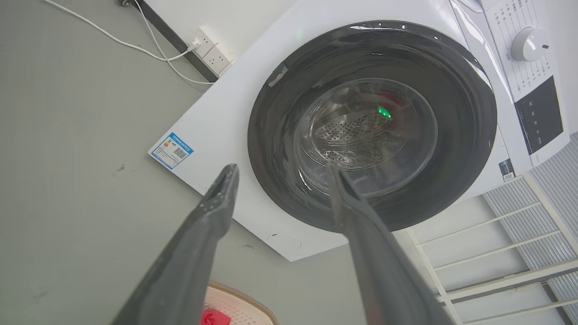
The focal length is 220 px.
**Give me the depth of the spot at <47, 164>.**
~0.45 meters

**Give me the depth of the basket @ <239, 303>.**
~0.46 meters

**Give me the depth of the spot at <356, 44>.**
~0.37 meters

